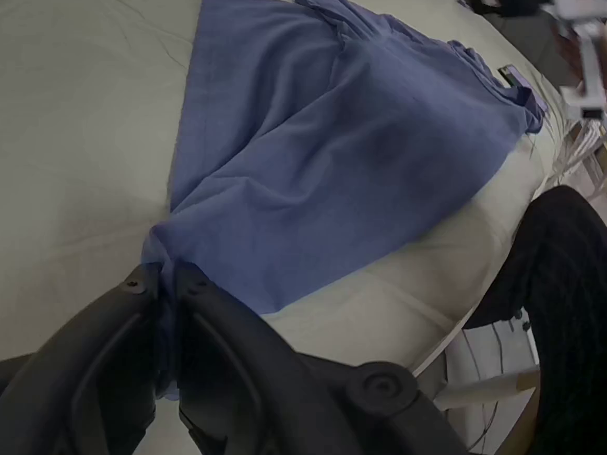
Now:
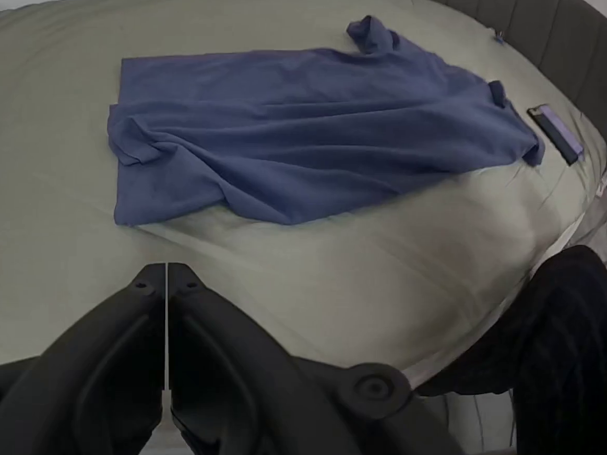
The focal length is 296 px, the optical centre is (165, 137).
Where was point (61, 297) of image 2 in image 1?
hidden
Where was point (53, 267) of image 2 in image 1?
hidden
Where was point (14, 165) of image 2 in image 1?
out of view
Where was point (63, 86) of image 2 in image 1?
[34, 45]
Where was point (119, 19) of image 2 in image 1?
out of view
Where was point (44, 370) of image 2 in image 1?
on the gripper
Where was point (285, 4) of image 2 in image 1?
out of view
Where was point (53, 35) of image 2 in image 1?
out of view
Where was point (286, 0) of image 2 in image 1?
out of view
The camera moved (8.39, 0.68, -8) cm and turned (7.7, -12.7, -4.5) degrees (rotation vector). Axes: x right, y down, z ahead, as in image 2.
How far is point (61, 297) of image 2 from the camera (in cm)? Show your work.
In image 1: hidden, so can't triangulate
Estimated depth: about 19.2 cm
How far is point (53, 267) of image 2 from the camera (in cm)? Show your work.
In image 1: hidden, so can't triangulate
Estimated depth: about 21.0 cm
